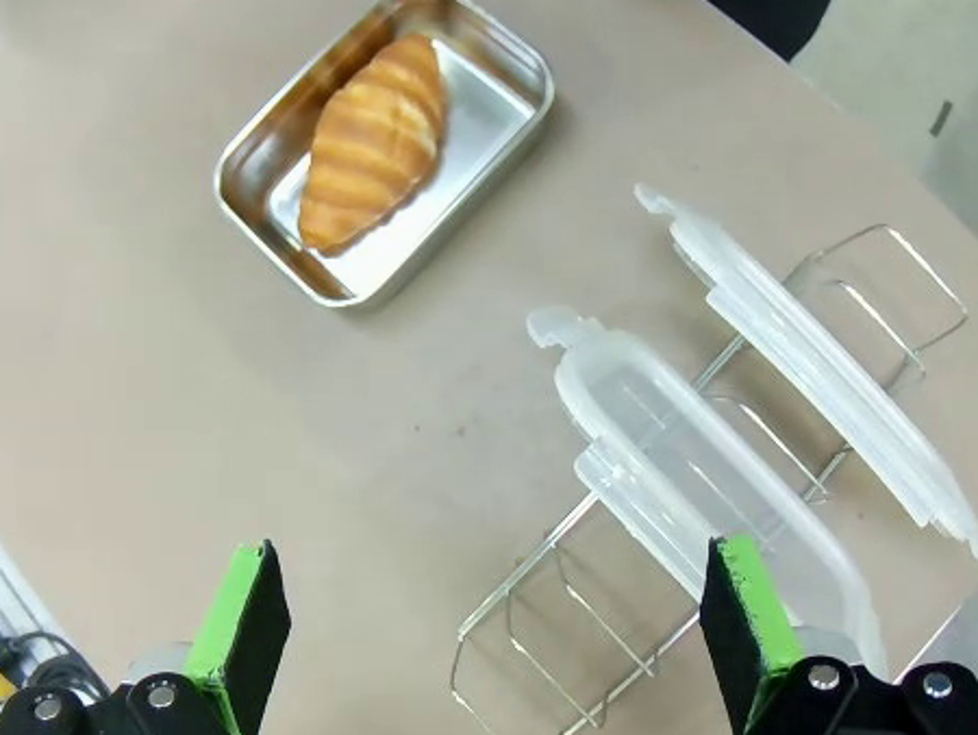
Were both items moved onto the same ray from the camera without changing their distances, which would be the occluder, the lid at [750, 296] or the croissant? Answer: The lid.
Within the frame, could more equal-width items be lined up side by side to the left of the lid than to its right? Answer: Yes.
If the wrist camera rolled 180 degrees about its lens axis, on which side of the croissant would the lid appear, right or left? Answer: Left.
If two balls were rolled at equal speed straight from the camera, one to the lid and one to the croissant, which object would be hit first, the croissant or the lid? Answer: The lid.
